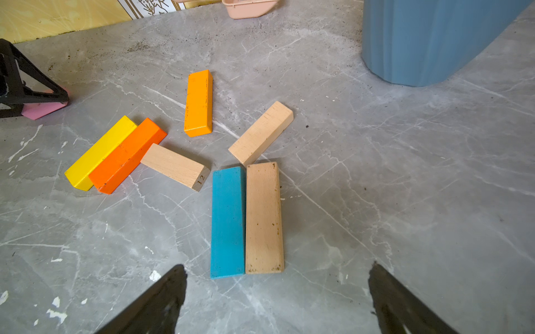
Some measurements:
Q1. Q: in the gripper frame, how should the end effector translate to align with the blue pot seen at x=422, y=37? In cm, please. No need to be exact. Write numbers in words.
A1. Right twelve centimetres, up eleven centimetres

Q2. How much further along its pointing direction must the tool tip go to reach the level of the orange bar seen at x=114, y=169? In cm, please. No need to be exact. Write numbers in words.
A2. Twelve centimetres

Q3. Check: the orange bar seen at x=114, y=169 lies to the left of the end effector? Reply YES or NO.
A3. YES

